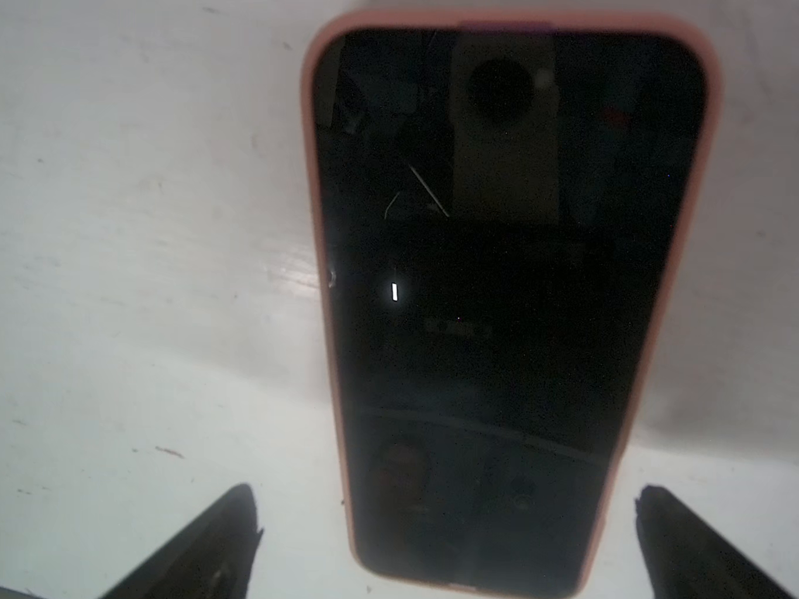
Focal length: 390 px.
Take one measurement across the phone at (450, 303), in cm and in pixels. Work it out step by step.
Physical size ≈ 8.0 cm
Opposite edges: (322, 300), (660, 309)
Size in pixels = √((660 - 322)² + (309 - 300)²) = 338 px
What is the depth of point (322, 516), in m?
0.139
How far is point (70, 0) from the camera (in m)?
0.082
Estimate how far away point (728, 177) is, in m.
0.082
